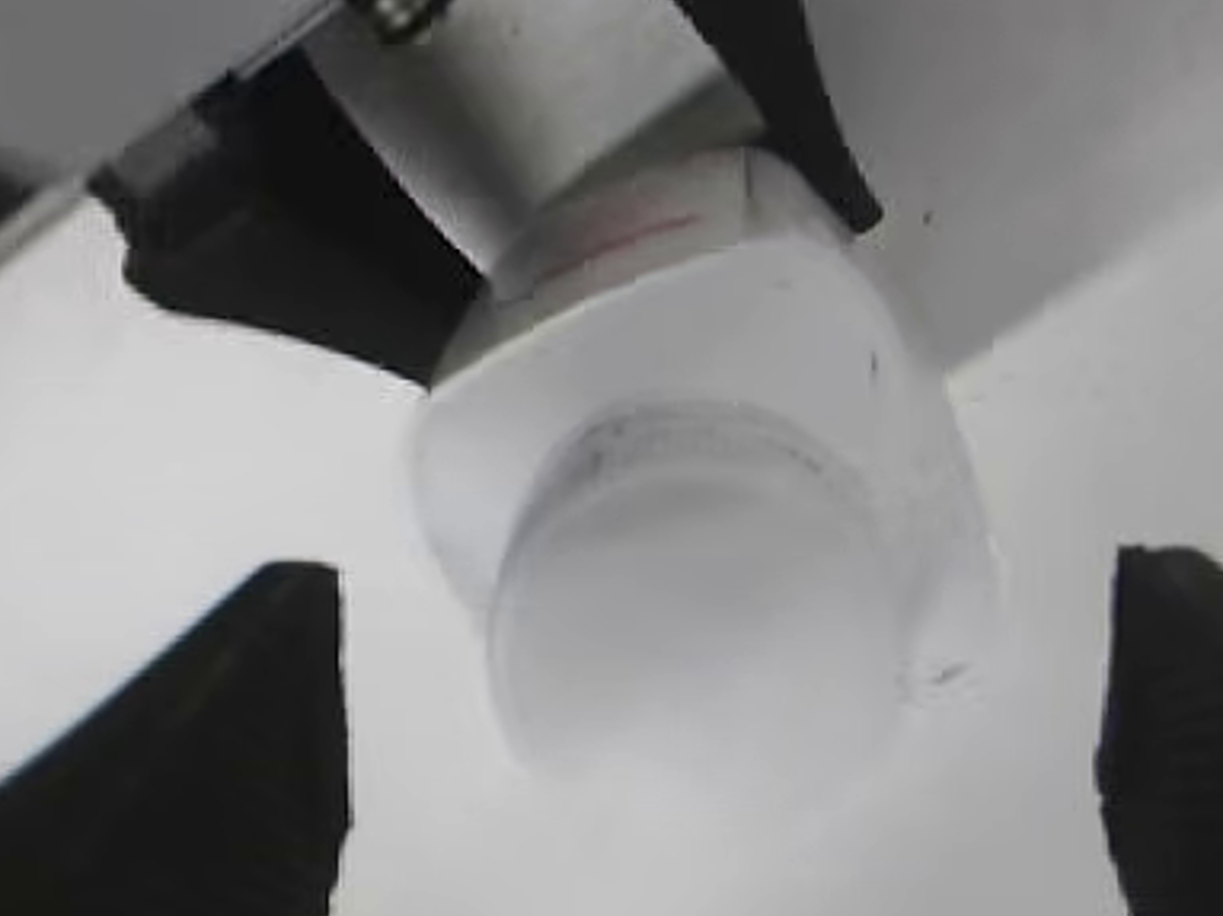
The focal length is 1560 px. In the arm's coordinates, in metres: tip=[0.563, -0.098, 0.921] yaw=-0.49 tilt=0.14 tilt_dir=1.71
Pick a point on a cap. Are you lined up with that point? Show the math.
Cap: at (691, 592)
Spot straight below the gripper: (748, 516)
Error right in the picture ≈ -0.005 m
Error up in the picture ≈ -0.007 m
Picture right, in the arm's axes = (cos(yaw), sin(yaw)) = (cos(-0.49), sin(-0.49)) = (0.882, -0.471)
Picture up, in the arm's axes = (-sin(yaw), cos(yaw)) = (0.471, 0.882)
Move = error right × picture right + error up × picture up = -0.005 × (0.882, -0.471) + (-0.007) × (0.471, 0.882) = (-0.008, -0.004) m
New position = tip + move = (0.563, -0.098) + (-0.008, -0.004) = (0.555, -0.102) m
Length of the move = √((-0.008)² + (-0.004)²) = 0.009 m
Lined up (within 0.02 m)? 0.009 < 0.02, so yes
